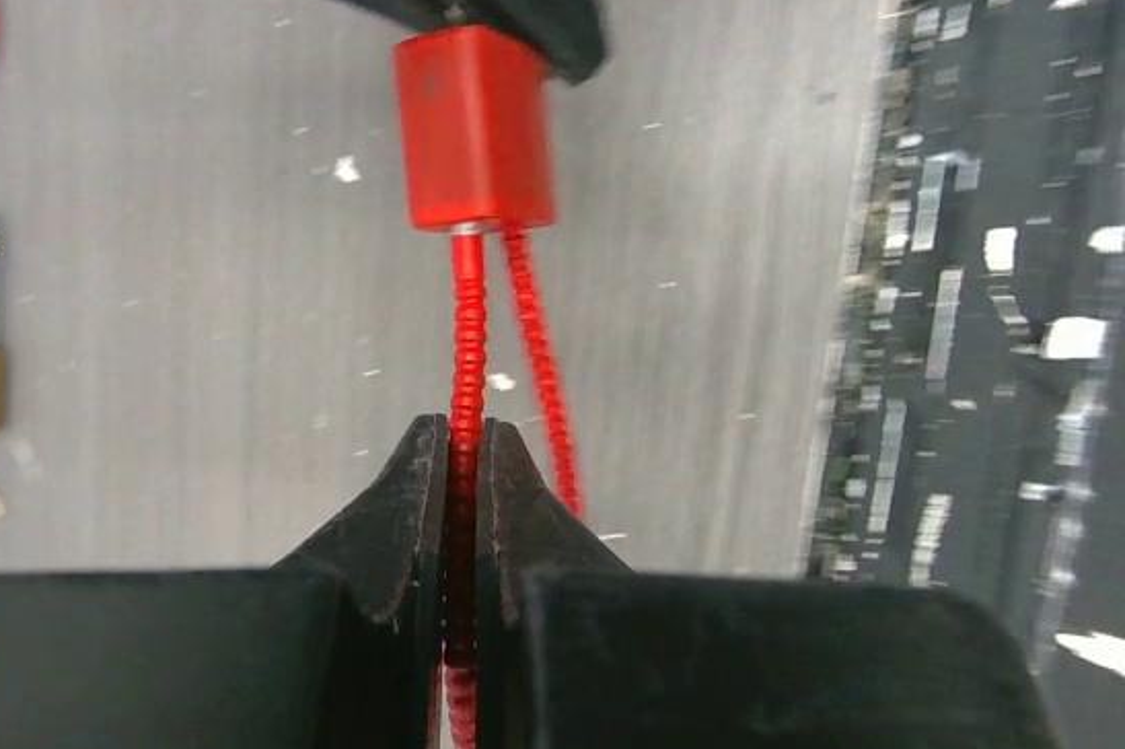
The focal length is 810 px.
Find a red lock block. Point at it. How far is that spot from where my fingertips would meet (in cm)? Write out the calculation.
Where the fingertips would meet: at (455, 435), depth ~ 14.9 cm
Red lock block: at (478, 159), depth ~ 12.7 cm
Forward = object depth - fingertip depth = 12.7 - 14.9 = -2.2 cm
Right of the fingertips ~ 0.4 cm
Down from the fingertips ~ -4.6 cm
Distance = sqrt(forward**2 + right**2 + down**2) = sqrt((-2.2)**2 + 0.4**2 + (-4.6)**2) = 5.1 cm
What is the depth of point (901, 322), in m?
0.257
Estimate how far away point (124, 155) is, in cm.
37.0
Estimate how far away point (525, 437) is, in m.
0.310
